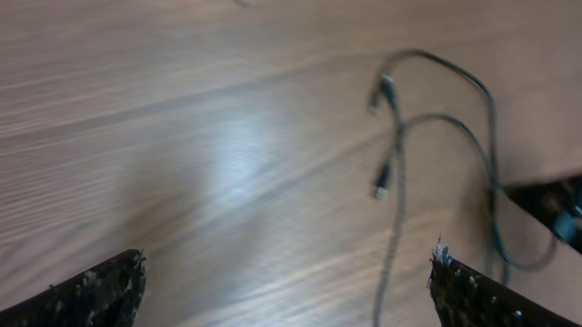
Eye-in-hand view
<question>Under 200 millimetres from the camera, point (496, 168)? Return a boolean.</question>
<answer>false</answer>
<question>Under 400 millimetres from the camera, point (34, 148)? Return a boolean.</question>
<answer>true</answer>
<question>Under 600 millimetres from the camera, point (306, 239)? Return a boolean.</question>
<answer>true</answer>
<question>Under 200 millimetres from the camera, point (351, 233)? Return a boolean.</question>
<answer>false</answer>
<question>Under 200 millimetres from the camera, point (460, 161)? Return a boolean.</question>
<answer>false</answer>
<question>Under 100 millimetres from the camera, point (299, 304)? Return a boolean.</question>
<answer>false</answer>
